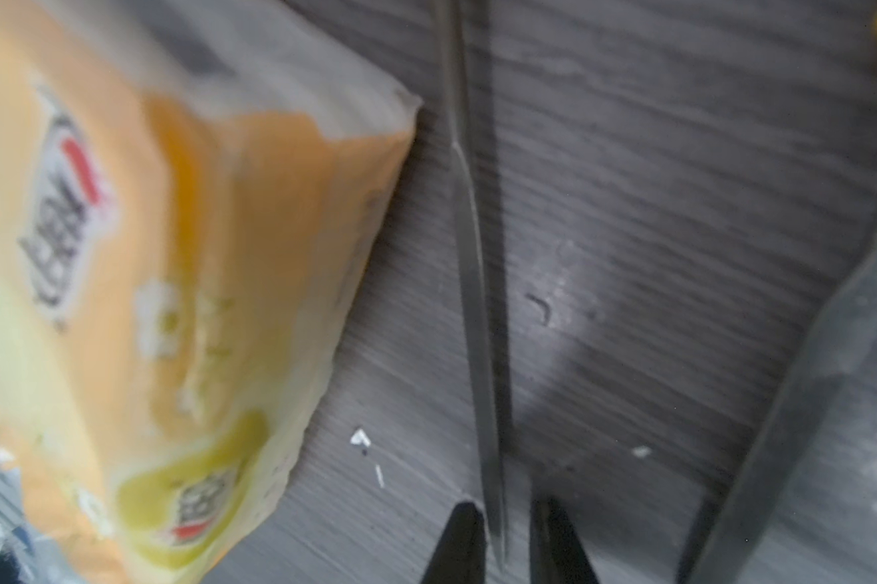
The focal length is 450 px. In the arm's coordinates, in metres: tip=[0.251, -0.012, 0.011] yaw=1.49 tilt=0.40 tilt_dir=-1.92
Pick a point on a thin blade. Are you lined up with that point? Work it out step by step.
Thin blade: pixel (445, 10)
Where the gripper would land: (500, 528)
Offset right in the image ≈ -0.005 m
Offset up in the image ≈ 0.091 m
Image right, in the arm's axes = (cos(yaw), sin(yaw)) = (cos(1.49), sin(1.49)) = (0.081, 0.997)
Image up, in the arm's axes = (-sin(yaw), cos(yaw)) = (-0.997, 0.081)
Move = offset right × image right + offset up × image up = -0.005 × (0.081, 0.997) + 0.091 × (-0.997, 0.081) = (-0.091, 0.002) m
New position = tip + move = (0.251, -0.012) + (-0.091, 0.002) = (0.160, -0.010) m
Length of the move = √((-0.091)² + 0.002²) = 0.091 m
Lined up (within 0.02 m)? 0.091 ≥ 0.02, so no
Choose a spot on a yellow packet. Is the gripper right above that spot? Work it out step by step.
Yellow packet: pixel (126, 165)
Where the gripper would land: (500, 528)
Offset right in the image ≈ -0.025 m
Offset up in the image ≈ 0.075 m
Image right, in the arm's axes = (cos(yaw), sin(yaw)) = (cos(1.49), sin(1.49)) = (0.081, 0.997)
Image up, in the arm's axes = (-sin(yaw), cos(yaw)) = (-0.997, 0.081)
Move = offset right × image right + offset up × image up = -0.025 × (0.081, 0.997) + 0.075 × (-0.997, 0.081) = (-0.077, -0.019) m
New position = tip + move = (0.251, -0.012) + (-0.077, -0.019) = (0.174, -0.031) m
Length of the move = √((-0.077)² + (-0.019)²) = 0.079 m
Lined up (within 0.02 m)? 0.079 ≥ 0.02, so no
